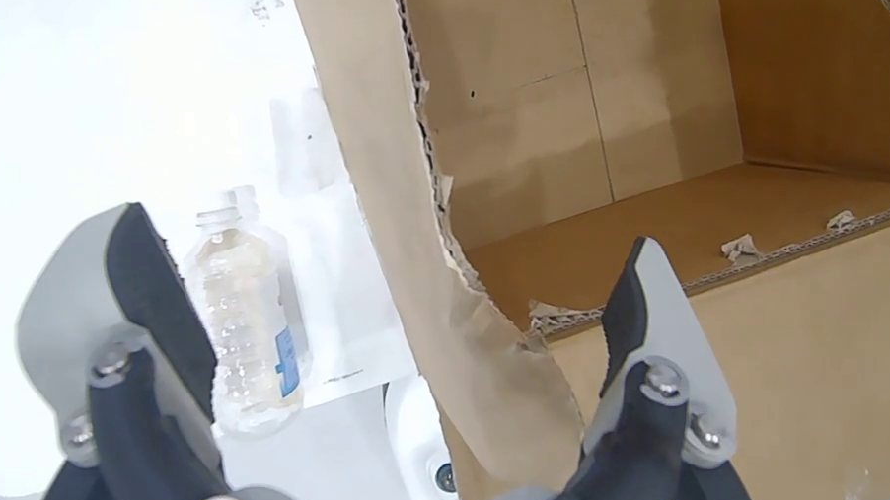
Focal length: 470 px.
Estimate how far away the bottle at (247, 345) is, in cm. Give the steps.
Actual size ~ 19.3 cm
Edges: (218, 195), (265, 435)
Size in the image = sqrt((265 - 218)**2 + (435 - 195)**2) = 245 px
Depth = focal length * actual size / size in the image = 470 * 19.3 / 245 = 37.0 cm
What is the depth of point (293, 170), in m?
0.368
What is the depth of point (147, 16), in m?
0.340
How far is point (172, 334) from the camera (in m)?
0.095
